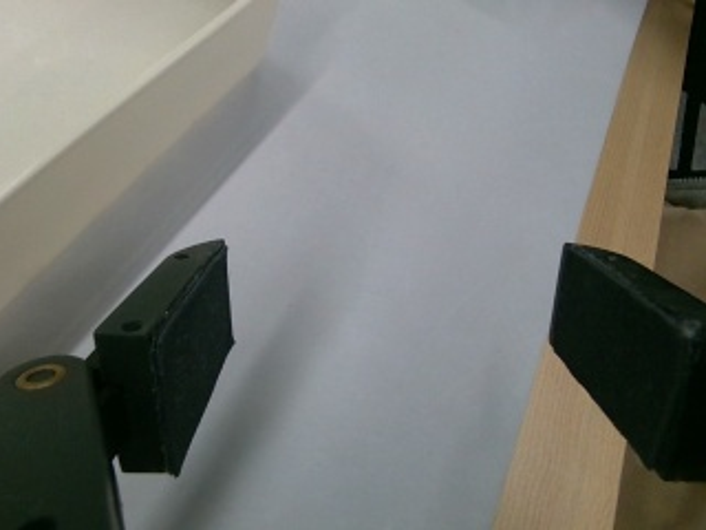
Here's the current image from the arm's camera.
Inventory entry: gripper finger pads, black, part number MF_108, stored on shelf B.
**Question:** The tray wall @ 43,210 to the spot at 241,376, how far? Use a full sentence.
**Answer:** The distance from the tray wall @ 43,210 to the spot at 241,376 is 7.2 centimetres.

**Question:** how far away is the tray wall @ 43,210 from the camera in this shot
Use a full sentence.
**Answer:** From the lens, the tray wall @ 43,210 is about 12.0 centimetres away.

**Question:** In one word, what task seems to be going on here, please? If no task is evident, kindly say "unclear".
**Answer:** Unclear

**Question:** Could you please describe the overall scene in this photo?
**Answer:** Two dark gripper fingers with flat pads are held apart above a smooth, pale grey-blue surface. A cream-coloured, raised-edged item sits at the upper left, and a light wooden strip runs along the right side. Nothing is held between the fingers.

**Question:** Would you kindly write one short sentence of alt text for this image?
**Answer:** An open black gripper hovers over a pale surface beside a cream raised edge and a wooden border.

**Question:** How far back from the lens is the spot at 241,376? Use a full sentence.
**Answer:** The photo places the spot at 241,376 at a depth of 14.8 centimetres.

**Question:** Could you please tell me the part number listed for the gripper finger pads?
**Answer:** MF_108

